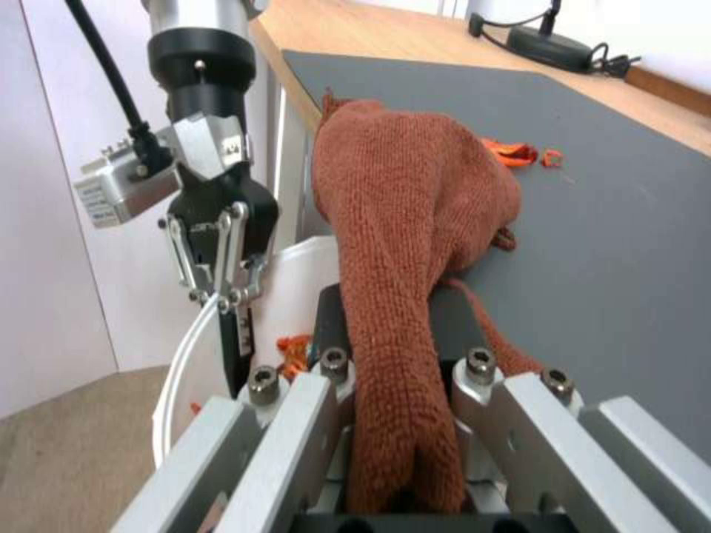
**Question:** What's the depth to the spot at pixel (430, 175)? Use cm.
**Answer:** 12.8

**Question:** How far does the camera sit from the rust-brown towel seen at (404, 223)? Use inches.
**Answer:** 4.4

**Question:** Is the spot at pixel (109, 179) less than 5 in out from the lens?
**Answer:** no

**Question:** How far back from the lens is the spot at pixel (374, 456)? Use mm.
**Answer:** 79

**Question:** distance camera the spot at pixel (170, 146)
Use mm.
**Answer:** 241

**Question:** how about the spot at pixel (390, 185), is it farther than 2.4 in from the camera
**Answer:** yes

